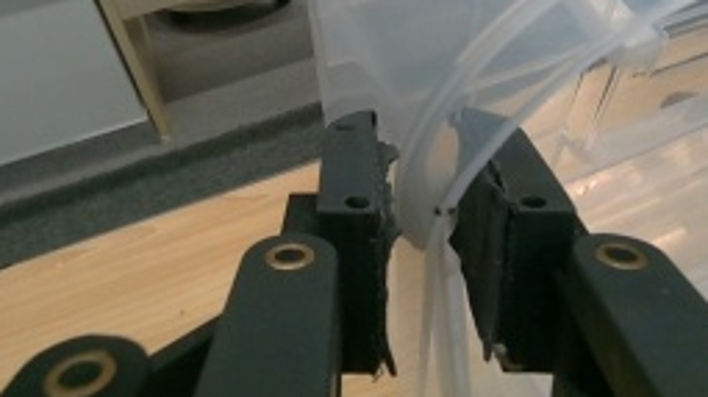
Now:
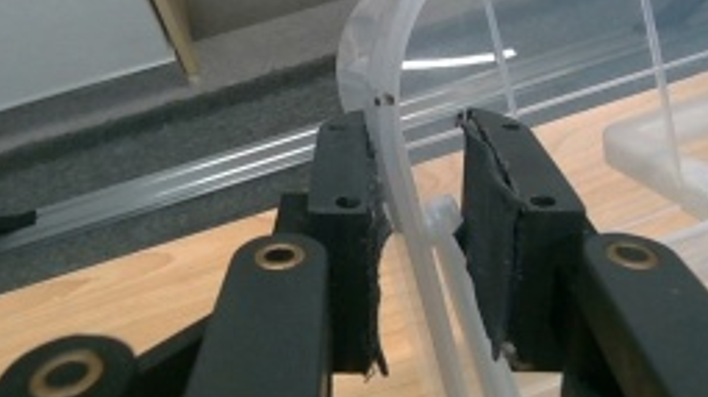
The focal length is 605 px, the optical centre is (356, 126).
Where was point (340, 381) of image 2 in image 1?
hidden
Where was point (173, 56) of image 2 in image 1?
[145, 116]
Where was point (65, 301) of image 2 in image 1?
[66, 266]
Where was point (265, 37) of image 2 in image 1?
[232, 97]
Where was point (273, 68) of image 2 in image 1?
[240, 124]
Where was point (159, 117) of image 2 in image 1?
[132, 174]
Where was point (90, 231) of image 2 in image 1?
hidden
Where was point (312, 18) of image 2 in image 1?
[276, 78]
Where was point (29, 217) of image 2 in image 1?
hidden
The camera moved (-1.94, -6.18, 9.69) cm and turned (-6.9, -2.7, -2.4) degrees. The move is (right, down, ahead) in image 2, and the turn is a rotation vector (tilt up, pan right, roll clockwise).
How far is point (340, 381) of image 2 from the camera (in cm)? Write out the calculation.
Same point in image 1: hidden, so can't triangulate
Depth ≈ 29.4 cm
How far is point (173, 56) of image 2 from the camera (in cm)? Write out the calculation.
Same point in image 1: (145, 116)
Lens distortion: small
Corrected for the turn = (145, 116) rotated by (6.9, 2.7, 2.4) degrees = (177, 35)
Parallax in y = 35 − 56 = -21 px
Pixels from centre = 35 − 126 = -91 px
Depth = (focal length × move down − pixels from centre × move ahead) ÷ parallax = (605 × (-6.18) − (-91) × 9.69) ÷ (-21) = (-3738.9 − (-881.79)) ÷ (-21) = -2857.11 ÷ (-21) = 136.1 cm
